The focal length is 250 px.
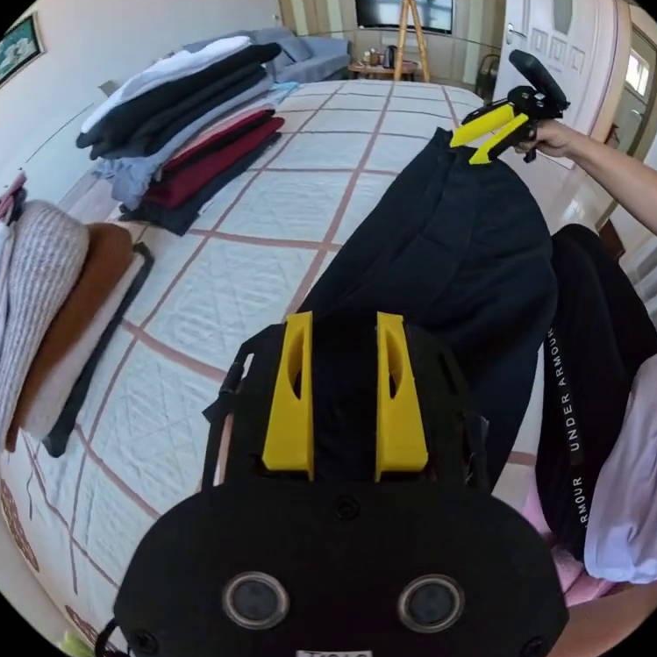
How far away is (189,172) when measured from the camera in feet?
1.035

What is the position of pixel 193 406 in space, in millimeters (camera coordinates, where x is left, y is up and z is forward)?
(140, -81, 227)

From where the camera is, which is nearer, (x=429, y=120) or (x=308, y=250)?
(x=308, y=250)

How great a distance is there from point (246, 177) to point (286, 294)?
0.297 metres

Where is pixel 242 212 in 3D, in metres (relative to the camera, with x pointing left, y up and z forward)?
(0.135, 0.179, 0.346)

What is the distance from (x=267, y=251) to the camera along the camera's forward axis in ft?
0.982

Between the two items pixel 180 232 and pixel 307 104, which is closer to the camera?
pixel 180 232

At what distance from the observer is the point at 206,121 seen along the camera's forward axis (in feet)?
0.859

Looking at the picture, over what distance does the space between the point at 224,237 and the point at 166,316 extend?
0.139 m

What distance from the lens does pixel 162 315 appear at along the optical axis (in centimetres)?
28.3

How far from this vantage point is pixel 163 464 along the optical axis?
0.204 m

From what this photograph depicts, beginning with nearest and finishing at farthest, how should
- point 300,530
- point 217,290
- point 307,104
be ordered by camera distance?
point 300,530, point 217,290, point 307,104

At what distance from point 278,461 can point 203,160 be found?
1.495 feet

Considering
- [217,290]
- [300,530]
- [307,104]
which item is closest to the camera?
[300,530]

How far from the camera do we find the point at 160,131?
220mm

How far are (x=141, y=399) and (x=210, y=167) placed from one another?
0.374m

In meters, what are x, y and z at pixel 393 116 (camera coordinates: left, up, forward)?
(-0.158, 0.524, 0.458)

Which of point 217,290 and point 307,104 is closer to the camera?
point 217,290

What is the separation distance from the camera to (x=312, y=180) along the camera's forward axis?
1.170 feet

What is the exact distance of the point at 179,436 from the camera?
21.5 centimetres

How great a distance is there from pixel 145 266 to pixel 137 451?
0.264m

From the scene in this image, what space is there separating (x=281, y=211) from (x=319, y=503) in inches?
14.08

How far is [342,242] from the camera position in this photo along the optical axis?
28.5 centimetres
